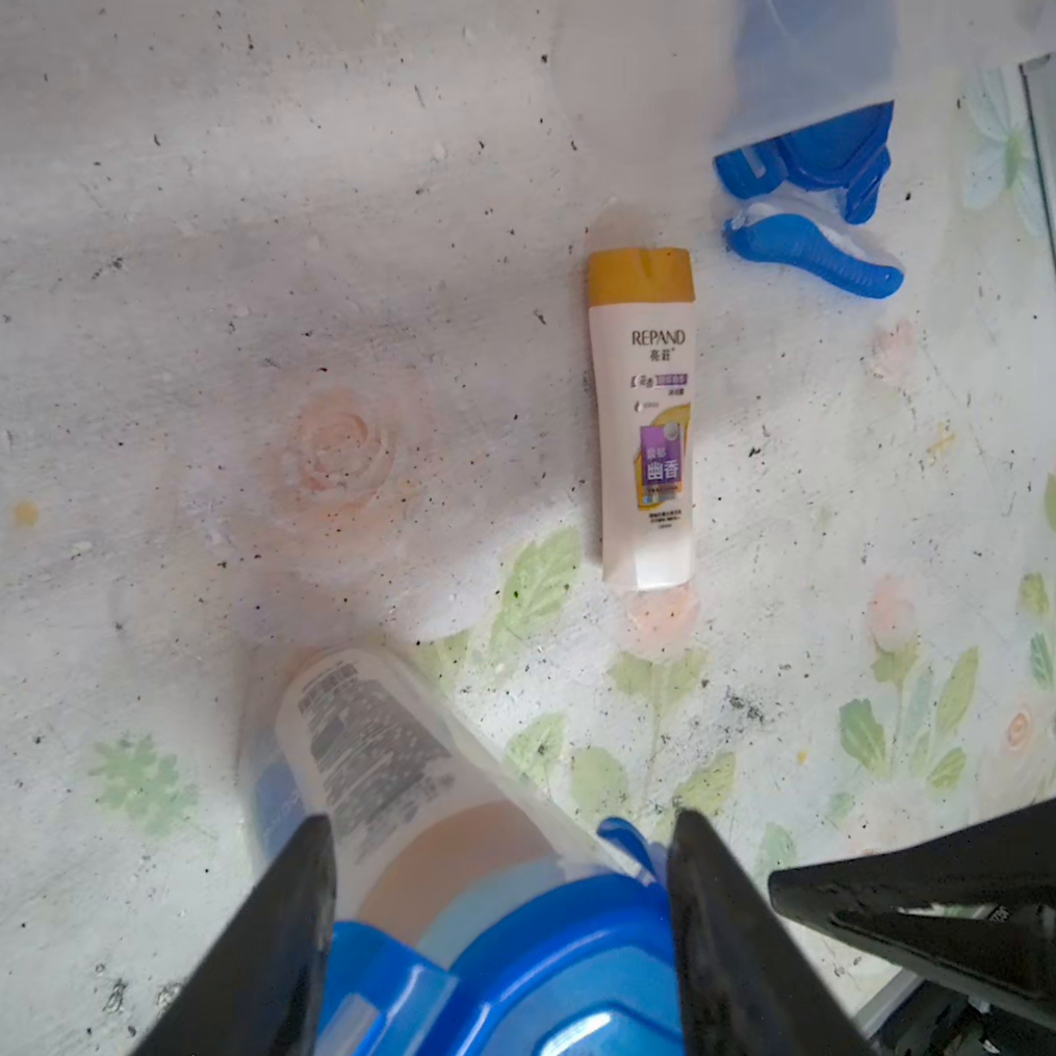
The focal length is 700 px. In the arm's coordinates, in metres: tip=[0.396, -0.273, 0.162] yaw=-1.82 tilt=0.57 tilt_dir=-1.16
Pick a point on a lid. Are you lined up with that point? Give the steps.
Lid: pixel (548, 1016)
Spot straight below the gripper: (304, 571)
Gap right in the image ≈ 0.007 m
Gap up in the image ≈ -0.029 m
Image right, in the arm's axes = (cos(yaw), sin(yaw)) = (cos(-1.82), sin(-1.82)) = (-0.247, -0.969)
Image up, in the arm's axes = (-sin(yaw), cos(yaw)) = (0.969, -0.247)
Move = gap right · image right + gap up · image up = 0.007 · (-0.247, -0.969) + (-0.029) · (0.969, -0.247) = (-0.030, 0.000) m
New position = tip + move = (0.396, -0.273) + (-0.030, 0.000) = (0.366, -0.273) m
Distance to move = √((-0.030)² + 0.000²) = 0.030 m
Lined up (within 0.02 m)? 0.030 ≥ 0.02, so no
